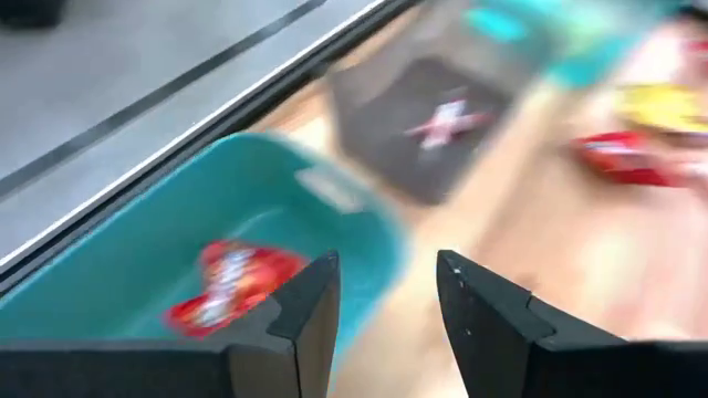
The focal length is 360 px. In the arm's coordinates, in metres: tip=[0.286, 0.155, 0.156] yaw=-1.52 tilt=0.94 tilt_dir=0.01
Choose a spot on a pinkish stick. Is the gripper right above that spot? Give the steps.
Pinkish stick: at (449, 116)
Going straight down, the gripper lands at: (361, 361)
Error right in the picture: about 0.083 m
Error up in the picture: about 0.207 m
Picture right, in the arm's axes = (cos(yaw), sin(yaw)) = (cos(-1.52), sin(-1.52)) = (0.051, -0.999)
Picture up, in the arm's axes = (-sin(yaw), cos(yaw)) = (0.999, 0.051)
Move = error right * picture right + error up * picture up = 0.083 * (0.051, -0.999) + 0.207 * (0.999, 0.051) = (0.211, -0.072) m
Goal = tip + move = (0.286, 0.155) + (0.211, -0.072) = (0.497, 0.083) m
Length of the move = sqrt(0.211^2 + (-0.072)^2) = 0.223 m
Lined up (within 0.02 m)? 0.223 >= 0.02, so no
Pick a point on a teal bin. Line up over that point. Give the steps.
Teal bin: at (331, 210)
Going straight down, the gripper lands at: (361, 361)
Error right in the picture: about -0.023 m
Error up in the picture: about 0.091 m
Picture right, in the arm's axes = (cos(yaw), sin(yaw)) = (cos(-1.52), sin(-1.52)) = (0.051, -0.999)
Picture up, in the arm's axes = (-sin(yaw), cos(yaw)) = (0.999, 0.051)
Move = error right * picture right + error up * picture up = -0.023 * (0.051, -0.999) + 0.091 * (0.999, 0.051) = (0.090, 0.028) m
Goal = tip + move = (0.286, 0.155) + (0.090, 0.028) = (0.376, 0.183) m
Length of the move = sqrt(0.090^2 + 0.028^2) = 0.094 m
Already lined up (within 0.02 m)? 0.094 >= 0.02, so no
